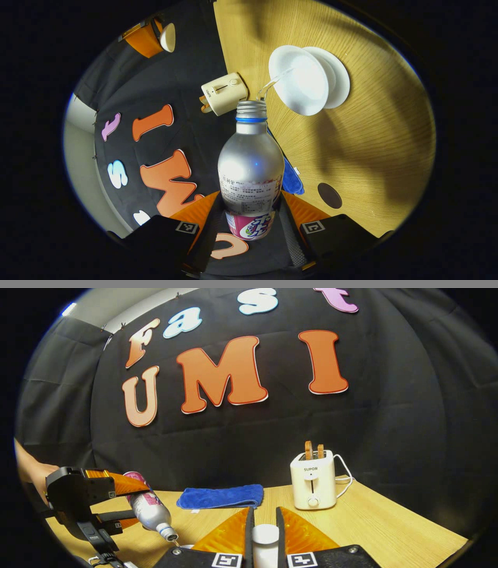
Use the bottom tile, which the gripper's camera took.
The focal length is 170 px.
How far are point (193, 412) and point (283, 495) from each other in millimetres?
492

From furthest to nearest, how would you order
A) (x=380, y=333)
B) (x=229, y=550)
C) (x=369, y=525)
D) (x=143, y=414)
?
1. (x=143, y=414)
2. (x=380, y=333)
3. (x=369, y=525)
4. (x=229, y=550)

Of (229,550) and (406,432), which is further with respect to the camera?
(406,432)

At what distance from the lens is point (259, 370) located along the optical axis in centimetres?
60.5

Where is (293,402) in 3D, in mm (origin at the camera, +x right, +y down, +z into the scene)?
(159, -102, 585)

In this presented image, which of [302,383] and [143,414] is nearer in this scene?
[302,383]

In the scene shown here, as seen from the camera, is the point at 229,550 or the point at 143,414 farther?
the point at 143,414

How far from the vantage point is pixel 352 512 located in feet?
1.038

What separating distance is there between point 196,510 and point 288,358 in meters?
0.710

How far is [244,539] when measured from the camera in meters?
0.087

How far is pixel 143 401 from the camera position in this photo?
0.716m

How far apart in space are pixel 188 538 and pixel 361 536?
413mm

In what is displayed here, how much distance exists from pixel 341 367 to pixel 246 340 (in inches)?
15.68

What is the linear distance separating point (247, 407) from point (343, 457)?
1.390 ft

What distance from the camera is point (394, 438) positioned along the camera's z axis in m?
0.469

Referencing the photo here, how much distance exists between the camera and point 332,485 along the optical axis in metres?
0.368

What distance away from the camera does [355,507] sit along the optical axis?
0.327m

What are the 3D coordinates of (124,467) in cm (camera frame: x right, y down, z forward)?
(-71.3, 24.2, 74.7)

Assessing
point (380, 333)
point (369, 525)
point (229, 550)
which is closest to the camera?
point (229, 550)

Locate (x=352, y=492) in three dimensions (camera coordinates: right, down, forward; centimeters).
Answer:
(31.6, 22.5, 41.5)

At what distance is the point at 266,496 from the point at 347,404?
48.2 cm

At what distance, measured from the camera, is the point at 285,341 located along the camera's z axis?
580 millimetres

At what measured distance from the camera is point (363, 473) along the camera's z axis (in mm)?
529
